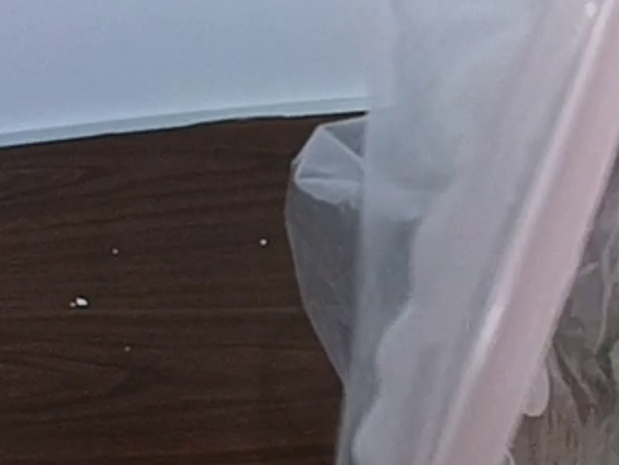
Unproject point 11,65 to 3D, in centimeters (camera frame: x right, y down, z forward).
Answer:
(-27.0, -14.4, 49.9)

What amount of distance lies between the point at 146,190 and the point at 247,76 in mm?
136

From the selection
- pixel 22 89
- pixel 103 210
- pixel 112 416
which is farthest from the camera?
pixel 22 89

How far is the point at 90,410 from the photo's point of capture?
1.198 feet

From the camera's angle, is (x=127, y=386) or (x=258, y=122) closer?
(x=127, y=386)

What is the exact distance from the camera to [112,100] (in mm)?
536

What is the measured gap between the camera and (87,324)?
406 millimetres

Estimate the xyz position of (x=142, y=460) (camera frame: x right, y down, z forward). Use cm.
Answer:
(-10.1, 13.6, 34.5)

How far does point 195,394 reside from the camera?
1.219ft

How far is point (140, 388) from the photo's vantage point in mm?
374

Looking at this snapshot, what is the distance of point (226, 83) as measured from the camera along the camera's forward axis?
1.750 feet

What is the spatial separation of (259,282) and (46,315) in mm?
155

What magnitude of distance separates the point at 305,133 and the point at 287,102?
0.166 ft

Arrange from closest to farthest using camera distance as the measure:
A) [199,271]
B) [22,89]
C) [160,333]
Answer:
[160,333] → [199,271] → [22,89]

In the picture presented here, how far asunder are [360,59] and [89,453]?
0.38 meters

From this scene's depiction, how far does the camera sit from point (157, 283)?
424mm

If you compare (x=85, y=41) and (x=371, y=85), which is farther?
(x=371, y=85)

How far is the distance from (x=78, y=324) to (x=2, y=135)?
243 mm

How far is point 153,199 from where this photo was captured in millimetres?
475

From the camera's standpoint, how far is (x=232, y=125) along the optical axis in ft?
1.73

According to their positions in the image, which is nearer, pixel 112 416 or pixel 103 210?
pixel 112 416

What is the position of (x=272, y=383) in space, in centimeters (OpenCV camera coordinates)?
(-2.3, 9.3, 37.4)

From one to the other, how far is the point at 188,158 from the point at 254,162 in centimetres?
5.7
